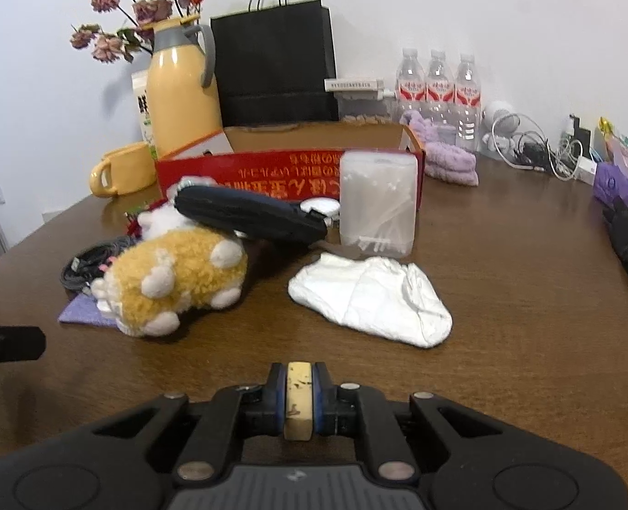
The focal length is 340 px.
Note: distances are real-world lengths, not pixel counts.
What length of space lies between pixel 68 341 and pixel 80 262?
0.340ft

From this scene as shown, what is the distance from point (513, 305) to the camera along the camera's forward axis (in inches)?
8.80

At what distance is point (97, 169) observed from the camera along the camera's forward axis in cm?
47.8

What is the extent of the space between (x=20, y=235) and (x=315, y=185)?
5.391 feet

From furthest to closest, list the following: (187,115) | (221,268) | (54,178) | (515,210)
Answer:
(54,178), (187,115), (515,210), (221,268)

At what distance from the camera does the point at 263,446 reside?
0.467 ft

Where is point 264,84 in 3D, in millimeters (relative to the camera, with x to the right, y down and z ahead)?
(-97, -358, 643)

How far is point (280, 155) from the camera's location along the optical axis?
14.38 inches

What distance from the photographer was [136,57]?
748mm

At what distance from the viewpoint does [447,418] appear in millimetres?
78

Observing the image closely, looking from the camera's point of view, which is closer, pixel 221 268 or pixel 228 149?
pixel 221 268

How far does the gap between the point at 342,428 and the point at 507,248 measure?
0.28 meters

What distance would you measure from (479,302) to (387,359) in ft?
0.30

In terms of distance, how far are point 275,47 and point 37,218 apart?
1.26 m

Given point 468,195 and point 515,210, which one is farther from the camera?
point 468,195

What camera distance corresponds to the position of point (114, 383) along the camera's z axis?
175 millimetres

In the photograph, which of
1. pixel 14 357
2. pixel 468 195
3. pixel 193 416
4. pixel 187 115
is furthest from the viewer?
pixel 187 115

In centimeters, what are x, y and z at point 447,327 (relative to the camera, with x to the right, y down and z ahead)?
(8.3, 4.3, 19.6)

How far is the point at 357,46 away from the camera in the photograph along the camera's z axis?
2.154 feet

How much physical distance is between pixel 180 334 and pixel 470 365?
0.19 metres

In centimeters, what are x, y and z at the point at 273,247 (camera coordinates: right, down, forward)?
(-3.7, -0.7, 31.2)

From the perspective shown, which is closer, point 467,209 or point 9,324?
point 9,324

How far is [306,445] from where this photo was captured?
14.2cm
